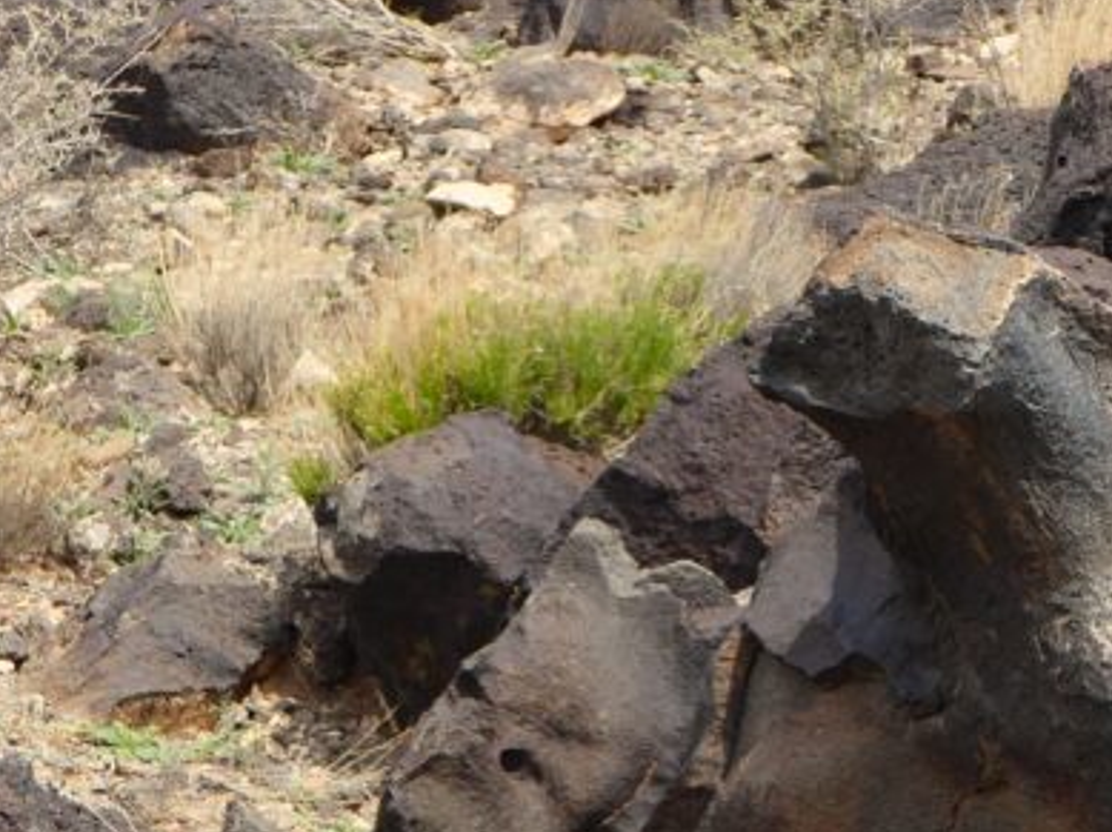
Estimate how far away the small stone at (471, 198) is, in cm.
962.5
